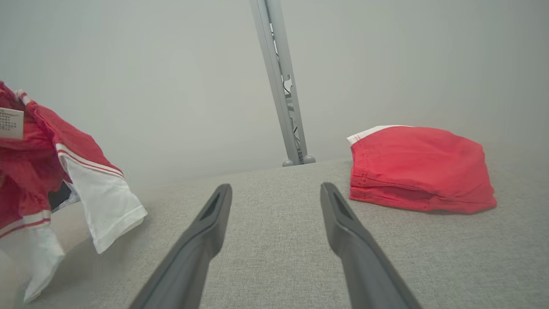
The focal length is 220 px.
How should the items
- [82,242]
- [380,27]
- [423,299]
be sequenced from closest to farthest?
1. [423,299]
2. [82,242]
3. [380,27]

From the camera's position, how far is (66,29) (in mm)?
618

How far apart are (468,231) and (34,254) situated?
468mm

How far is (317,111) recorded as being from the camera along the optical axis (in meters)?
0.664

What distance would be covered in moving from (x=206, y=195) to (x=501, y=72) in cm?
77.5

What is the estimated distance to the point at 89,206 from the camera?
10.21 inches

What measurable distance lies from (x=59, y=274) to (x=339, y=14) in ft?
2.439

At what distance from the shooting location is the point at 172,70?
2.130 feet

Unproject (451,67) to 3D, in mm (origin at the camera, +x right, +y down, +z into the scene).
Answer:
(456, -225, 554)

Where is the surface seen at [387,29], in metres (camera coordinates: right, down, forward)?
(0.282, -0.313, 0.539)

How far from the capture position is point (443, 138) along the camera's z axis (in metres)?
0.299

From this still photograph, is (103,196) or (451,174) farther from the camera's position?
(103,196)

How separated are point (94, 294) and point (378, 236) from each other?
0.334m

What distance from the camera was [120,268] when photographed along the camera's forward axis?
0.922 ft

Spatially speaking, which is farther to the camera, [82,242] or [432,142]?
[82,242]

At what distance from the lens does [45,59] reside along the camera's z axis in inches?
26.31

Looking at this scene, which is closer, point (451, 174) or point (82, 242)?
point (451, 174)

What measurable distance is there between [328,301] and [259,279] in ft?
0.228

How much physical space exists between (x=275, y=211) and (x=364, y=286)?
10.00 inches

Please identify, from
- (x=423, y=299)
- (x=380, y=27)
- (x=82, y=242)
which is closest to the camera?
(x=423, y=299)

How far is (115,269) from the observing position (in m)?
0.283

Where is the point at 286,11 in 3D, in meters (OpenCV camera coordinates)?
(0.031, -0.366, 0.555)

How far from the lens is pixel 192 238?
73 millimetres
